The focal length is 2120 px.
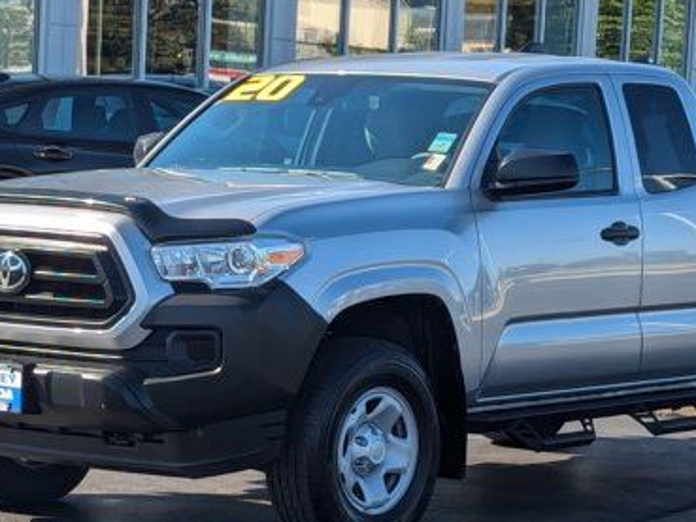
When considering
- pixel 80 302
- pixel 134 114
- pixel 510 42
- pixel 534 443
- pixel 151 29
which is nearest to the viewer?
pixel 80 302

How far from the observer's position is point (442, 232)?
837 centimetres

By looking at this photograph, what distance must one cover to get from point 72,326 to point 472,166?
1.93 m

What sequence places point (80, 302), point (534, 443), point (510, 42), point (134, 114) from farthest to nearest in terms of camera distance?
point (510, 42) > point (134, 114) > point (534, 443) > point (80, 302)

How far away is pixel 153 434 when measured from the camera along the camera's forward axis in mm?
7675

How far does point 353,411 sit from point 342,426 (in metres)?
0.11

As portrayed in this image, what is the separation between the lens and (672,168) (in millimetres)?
9630

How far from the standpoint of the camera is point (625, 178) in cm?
936

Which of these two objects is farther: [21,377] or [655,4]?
[655,4]

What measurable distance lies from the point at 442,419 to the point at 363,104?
1477 mm

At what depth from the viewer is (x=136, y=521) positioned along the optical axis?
869 cm

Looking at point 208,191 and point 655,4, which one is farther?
point 655,4

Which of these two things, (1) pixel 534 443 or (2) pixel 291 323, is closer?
(2) pixel 291 323

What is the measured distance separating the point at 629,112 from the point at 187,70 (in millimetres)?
16623

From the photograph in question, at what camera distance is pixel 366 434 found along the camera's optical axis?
8.16m

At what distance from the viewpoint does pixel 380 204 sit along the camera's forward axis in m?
8.24

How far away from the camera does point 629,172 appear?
939cm

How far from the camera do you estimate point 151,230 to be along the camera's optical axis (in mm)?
7610

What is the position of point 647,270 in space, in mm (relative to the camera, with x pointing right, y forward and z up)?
(1317, 9264, -41)

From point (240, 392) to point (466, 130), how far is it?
1.84 meters

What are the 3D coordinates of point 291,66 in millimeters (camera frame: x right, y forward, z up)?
(-263, 9894, 904)

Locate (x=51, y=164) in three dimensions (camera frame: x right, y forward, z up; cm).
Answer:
(-258, 1853, 84)

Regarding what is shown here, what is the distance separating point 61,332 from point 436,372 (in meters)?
1.71
